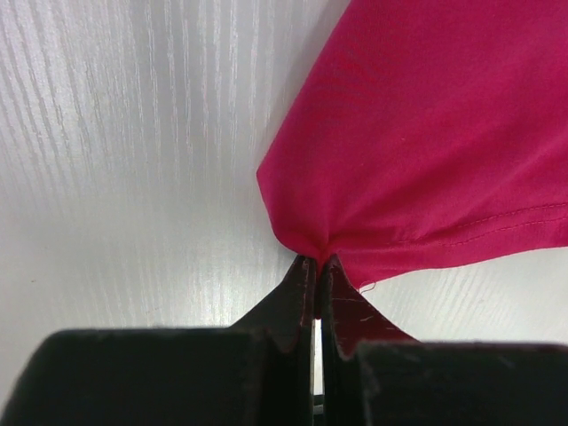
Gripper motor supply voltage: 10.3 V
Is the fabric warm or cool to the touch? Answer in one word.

Unknown

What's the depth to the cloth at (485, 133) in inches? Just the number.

5.2

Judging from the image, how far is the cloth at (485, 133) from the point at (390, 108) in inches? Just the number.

1.5

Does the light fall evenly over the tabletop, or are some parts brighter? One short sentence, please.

It's uneven, with a soft bright glare on some parts of the surface and greyer areas elsewhere.

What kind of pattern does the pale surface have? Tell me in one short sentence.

It has fine, streaky lines like wood grain.

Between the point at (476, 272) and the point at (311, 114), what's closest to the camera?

point at (311, 114)

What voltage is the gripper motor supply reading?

10.3 V

